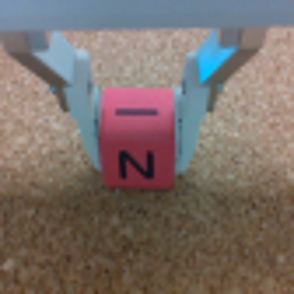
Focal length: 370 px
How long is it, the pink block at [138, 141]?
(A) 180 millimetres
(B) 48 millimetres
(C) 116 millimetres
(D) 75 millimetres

(B) 48 millimetres

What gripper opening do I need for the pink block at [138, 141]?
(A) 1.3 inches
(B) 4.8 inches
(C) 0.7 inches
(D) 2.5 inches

(A) 1.3 inches

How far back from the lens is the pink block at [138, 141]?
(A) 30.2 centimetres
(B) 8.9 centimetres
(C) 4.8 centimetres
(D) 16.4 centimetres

(D) 16.4 centimetres

